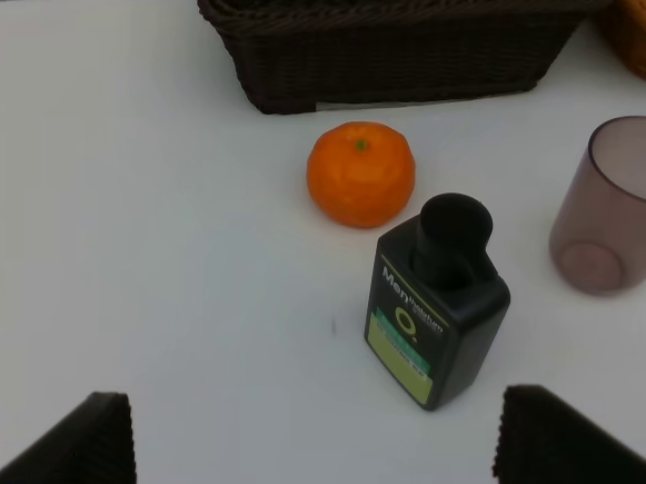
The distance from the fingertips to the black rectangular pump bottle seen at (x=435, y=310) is 0.205 m.
